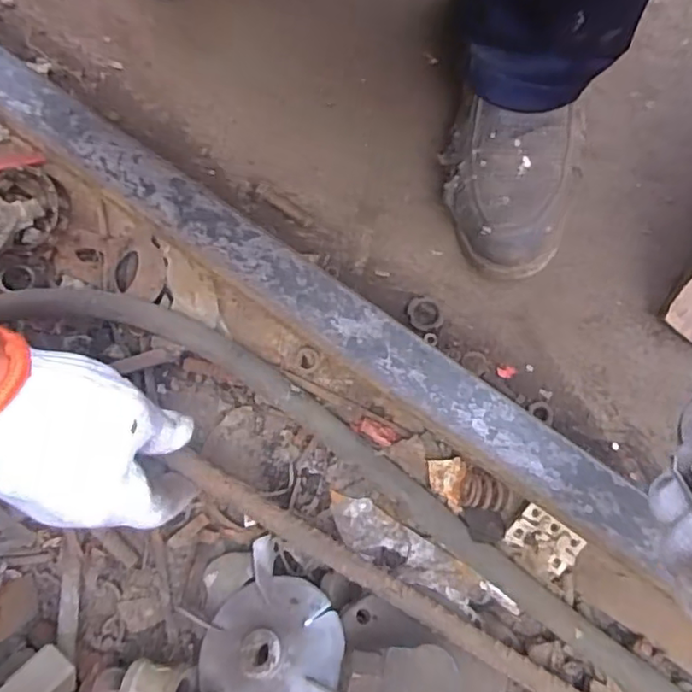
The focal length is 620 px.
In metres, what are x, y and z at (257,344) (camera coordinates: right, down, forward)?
(-0.063, 0.000, 0.451)

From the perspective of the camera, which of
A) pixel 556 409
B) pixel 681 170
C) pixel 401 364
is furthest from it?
pixel 681 170

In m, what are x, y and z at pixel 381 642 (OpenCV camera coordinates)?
(0.022, 0.179, 0.366)

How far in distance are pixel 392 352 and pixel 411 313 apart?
0.346 feet

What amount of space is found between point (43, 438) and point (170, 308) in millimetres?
167

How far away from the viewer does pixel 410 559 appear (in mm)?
409

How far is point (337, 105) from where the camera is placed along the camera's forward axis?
53.2 centimetres

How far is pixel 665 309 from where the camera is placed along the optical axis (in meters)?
0.466

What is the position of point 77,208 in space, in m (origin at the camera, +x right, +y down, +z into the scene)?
(-0.200, -0.102, 0.477)

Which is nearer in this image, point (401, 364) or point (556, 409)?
point (401, 364)

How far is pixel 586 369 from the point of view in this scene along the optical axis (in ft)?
1.512

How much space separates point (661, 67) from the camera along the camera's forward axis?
0.526 m

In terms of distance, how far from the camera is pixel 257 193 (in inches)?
19.72

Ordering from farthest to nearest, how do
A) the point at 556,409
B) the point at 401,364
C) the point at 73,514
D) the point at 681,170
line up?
the point at 681,170
the point at 556,409
the point at 401,364
the point at 73,514

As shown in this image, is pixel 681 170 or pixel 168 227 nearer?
pixel 168 227

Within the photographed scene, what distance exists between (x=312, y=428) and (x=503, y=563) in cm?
15.3

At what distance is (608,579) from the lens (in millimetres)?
405

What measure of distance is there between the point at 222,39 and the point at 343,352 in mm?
333

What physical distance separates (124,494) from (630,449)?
1.125 ft

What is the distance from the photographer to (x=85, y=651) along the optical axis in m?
0.404

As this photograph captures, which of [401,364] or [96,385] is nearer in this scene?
[96,385]

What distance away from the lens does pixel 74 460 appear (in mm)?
310

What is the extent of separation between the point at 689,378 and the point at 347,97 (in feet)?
1.166
